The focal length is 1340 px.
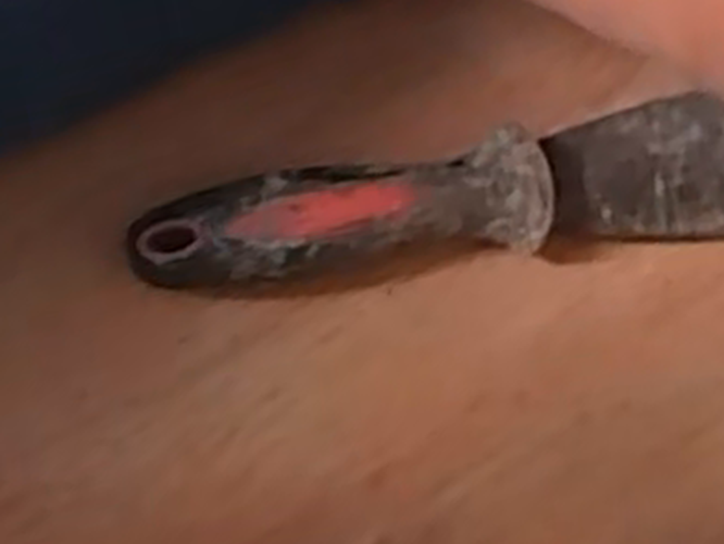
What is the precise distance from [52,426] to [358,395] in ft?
0.29

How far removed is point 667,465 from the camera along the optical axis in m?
0.40

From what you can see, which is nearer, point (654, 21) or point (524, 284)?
point (654, 21)

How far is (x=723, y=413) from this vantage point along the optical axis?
0.40 meters

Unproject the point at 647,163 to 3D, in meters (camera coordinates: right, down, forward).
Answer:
(0.085, -0.032, 0.406)

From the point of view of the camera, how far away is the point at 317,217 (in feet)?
1.25

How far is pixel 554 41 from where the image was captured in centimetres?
42.4

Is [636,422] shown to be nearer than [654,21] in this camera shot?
No

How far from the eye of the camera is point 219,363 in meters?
0.40

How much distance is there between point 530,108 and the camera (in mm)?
423

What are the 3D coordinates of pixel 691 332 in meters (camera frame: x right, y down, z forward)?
(0.098, 0.018, 0.408)

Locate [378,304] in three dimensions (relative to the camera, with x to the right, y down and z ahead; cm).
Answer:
(0.5, 1.0, 40.2)

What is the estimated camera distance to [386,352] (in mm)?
399

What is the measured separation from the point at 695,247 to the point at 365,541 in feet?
0.44

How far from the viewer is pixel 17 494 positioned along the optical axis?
381 mm

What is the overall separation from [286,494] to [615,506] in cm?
9.5

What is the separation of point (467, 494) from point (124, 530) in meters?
0.10

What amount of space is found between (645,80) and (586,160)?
41 mm

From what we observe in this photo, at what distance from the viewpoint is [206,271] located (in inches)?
14.91

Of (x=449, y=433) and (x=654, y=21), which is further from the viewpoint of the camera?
(x=449, y=433)
